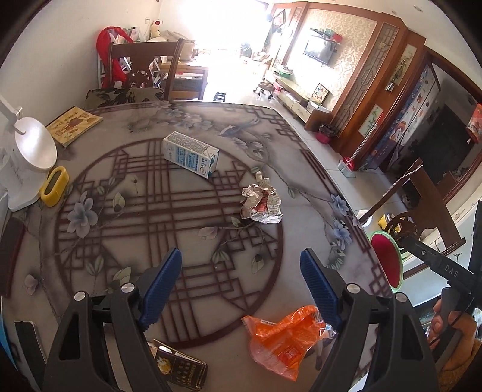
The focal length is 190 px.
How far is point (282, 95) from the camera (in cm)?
280.5
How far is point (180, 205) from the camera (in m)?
0.310
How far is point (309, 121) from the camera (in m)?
2.397
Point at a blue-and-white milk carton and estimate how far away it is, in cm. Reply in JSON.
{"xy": [191, 154], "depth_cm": 32.9}
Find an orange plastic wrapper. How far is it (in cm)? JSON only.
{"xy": [286, 341], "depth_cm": 18.4}
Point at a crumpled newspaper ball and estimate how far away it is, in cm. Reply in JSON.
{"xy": [260, 201], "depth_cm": 29.6}
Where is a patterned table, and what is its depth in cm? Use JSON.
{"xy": [186, 211], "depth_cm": 30.6}
